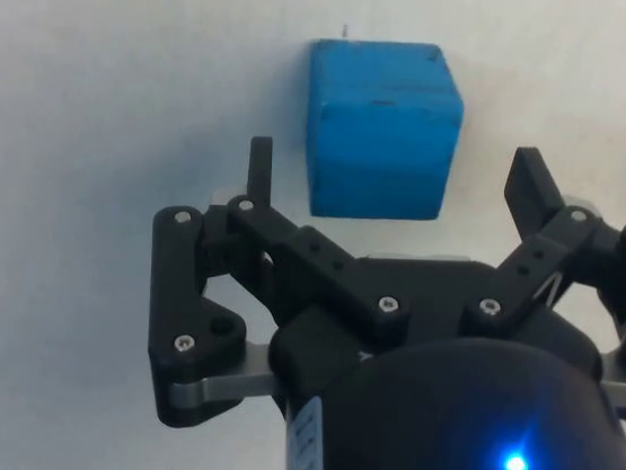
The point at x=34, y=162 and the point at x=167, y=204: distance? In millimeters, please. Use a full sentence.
Measured point to point, the point at x=34, y=162 and the point at x=167, y=204 are 58 mm apart.
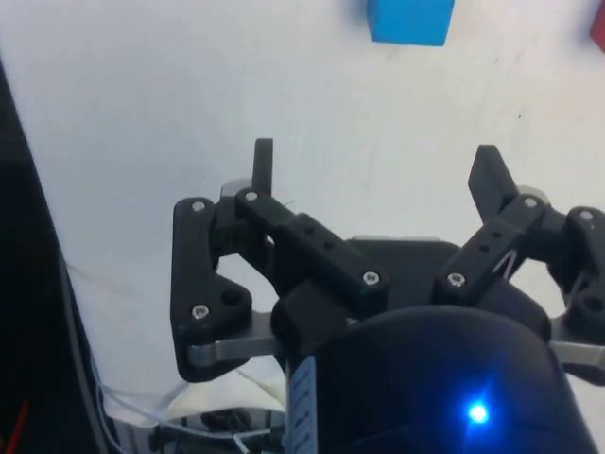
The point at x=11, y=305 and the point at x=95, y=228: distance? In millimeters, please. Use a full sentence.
Measured point to point, the point at x=11, y=305 and the point at x=95, y=228 are 656 mm apart.
